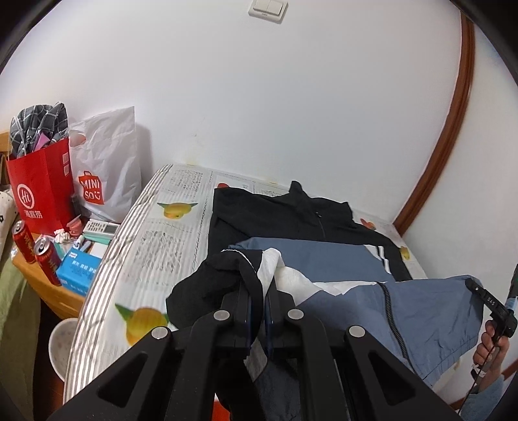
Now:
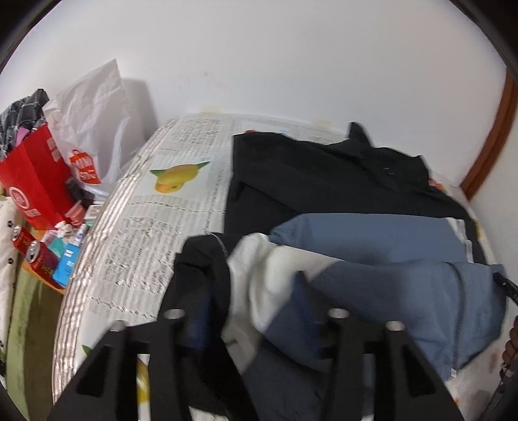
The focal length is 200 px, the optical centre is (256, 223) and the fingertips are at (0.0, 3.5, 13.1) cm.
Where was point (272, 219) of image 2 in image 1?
[235, 239]
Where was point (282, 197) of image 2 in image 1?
[242, 227]
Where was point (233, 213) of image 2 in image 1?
[213, 235]
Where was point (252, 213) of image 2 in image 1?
[223, 236]
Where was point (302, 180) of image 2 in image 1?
[254, 219]
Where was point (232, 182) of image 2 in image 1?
[212, 217]
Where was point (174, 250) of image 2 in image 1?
[179, 252]
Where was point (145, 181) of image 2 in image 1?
[154, 209]
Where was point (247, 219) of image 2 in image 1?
[221, 238]
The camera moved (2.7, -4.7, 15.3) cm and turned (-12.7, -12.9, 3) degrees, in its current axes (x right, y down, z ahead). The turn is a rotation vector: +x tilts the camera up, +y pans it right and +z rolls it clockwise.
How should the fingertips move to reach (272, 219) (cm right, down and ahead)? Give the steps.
In image 1: (235, 239)
Lens distortion: small
With the camera's turn undone = (235, 239) rotated by (12.7, 12.9, -3) degrees = (280, 194)
Shift in y = 194 - 219 = -25 px
Pixels from centre = 194 - 223 = -29 px
Depth = (focal length * move down - pixels from centre * move ahead) / shift = (200 * (-4.7) - (-29) * 15.3) / (-25) = (-940 - (-443.7)) / (-25) = -496.3 / (-25) = 19.9 cm
Right of the camera = (x - centre x) * depth / focal length = (272 - 256) * 19.9 / 200 = 1.6 cm
Down from the camera = (y - centre y) * depth / focal length = (219 - 223) * 19.9 / 200 = -0.4 cm
Offset = (right, down, depth) - fingertips = (1.6, -0.4, 19.9) - (0.0, 3.5, 13.1) = (1.6, -3.9, 6.8) cm
Between the fingers? no
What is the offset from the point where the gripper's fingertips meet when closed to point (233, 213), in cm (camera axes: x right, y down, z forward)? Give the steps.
In image 1: (213, 235)
Lens distortion: small
With the camera's turn undone = (213, 235) rotated by (12.7, 12.9, -3) degrees = (258, 191)
Shift in x = 258 - 233 = 25 px
Pixels from centre = 258 - 256 = 2 px
Depth = (focal length * move right - pixels from centre * move ahead) / shift = (200 * 2.7 - 2 * 15.3) / 25 = (540 - 30.6) / 25 = 509.4 / 25 = 20.4 cm
Right of the camera = (x - centre x) * depth / focal length = (233 - 256) * 20.4 / 200 = -2.3 cm
Down from the camera = (y - centre y) * depth / focal length = (213 - 223) * 20.4 / 200 = -1.0 cm
Offset = (right, down, depth) - fingertips = (-2.3, -1.0, 20.4) - (0.0, 3.5, 13.1) = (-2.3, -4.5, 7.3) cm
Between the fingers? no
